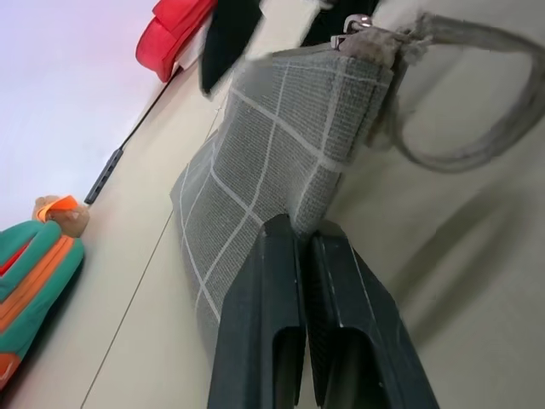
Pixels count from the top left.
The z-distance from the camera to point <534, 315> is eight centimetres.
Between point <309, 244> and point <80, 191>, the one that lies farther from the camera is point <80, 191>.
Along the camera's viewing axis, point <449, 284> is ten centimetres out.
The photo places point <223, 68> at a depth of fifteen centimetres.
